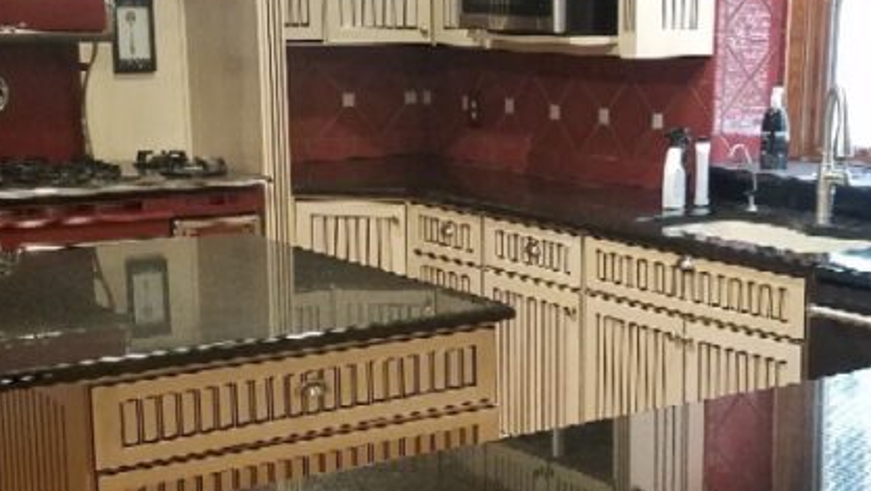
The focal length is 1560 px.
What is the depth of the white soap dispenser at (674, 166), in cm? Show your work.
Endpoints: (676, 128), (676, 215)
Actual size ≈ 27.1 cm
Apparent size = 215 - 128 = 87 px
Distance = focal length * actual size / apparent size = 1560 * 27.1 / 87 = 485.9 cm
